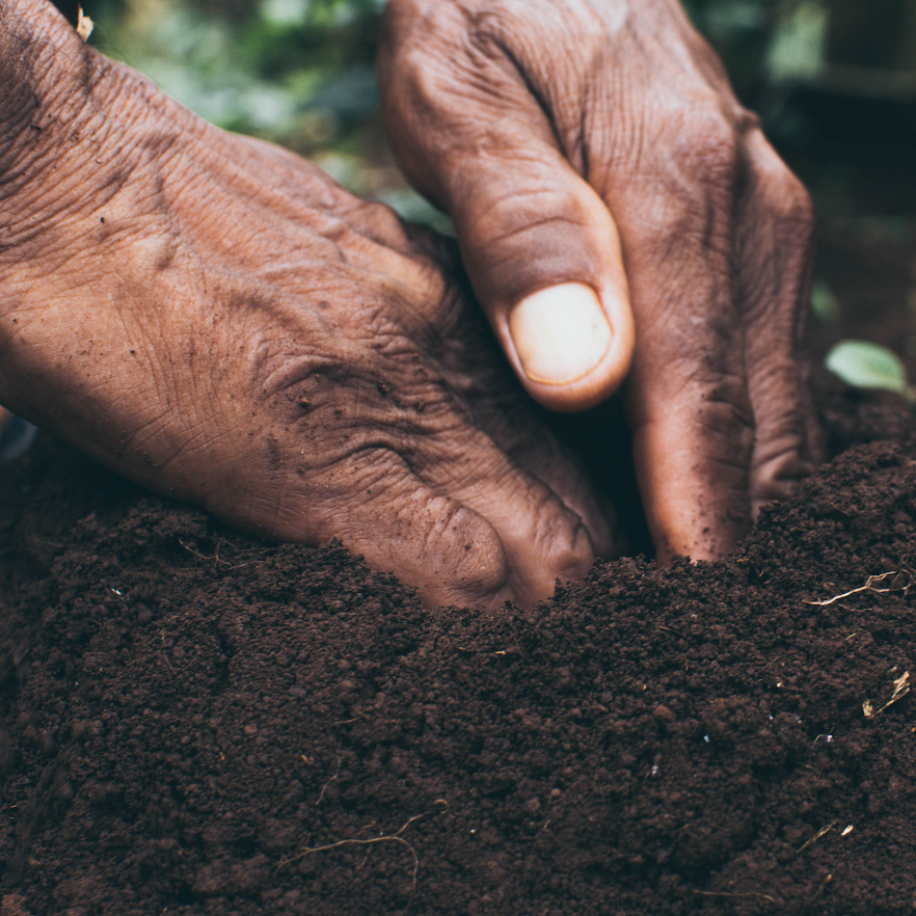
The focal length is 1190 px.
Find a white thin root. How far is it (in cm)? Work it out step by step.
Location: (868, 587)
Edge pixels: (804, 600), (910, 575)
Size in pixels = sqrt((910 - 804)^2 + (600 - 575)^2) = 109 px
Actual size: about 1.8 cm
Distance from the camera = focal length * actual size / size in pixels = 1190 * 1.8 / 109 = 19.7 cm
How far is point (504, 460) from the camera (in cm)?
22.0
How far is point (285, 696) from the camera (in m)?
0.18
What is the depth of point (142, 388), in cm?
19.5
